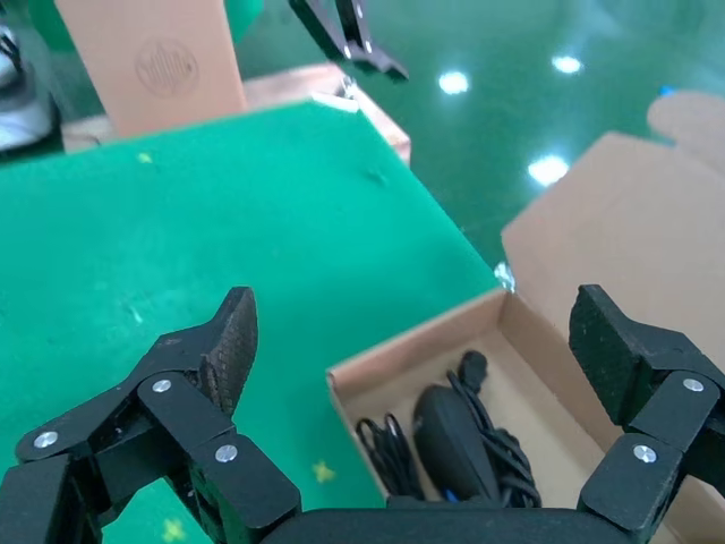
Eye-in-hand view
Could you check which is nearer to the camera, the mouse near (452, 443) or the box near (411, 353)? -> mouse
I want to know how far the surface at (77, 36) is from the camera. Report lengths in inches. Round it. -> 47
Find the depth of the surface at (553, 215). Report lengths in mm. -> 369
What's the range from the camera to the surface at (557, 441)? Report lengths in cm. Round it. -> 39
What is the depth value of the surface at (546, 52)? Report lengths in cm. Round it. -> 202
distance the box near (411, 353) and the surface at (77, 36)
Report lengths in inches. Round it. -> 48
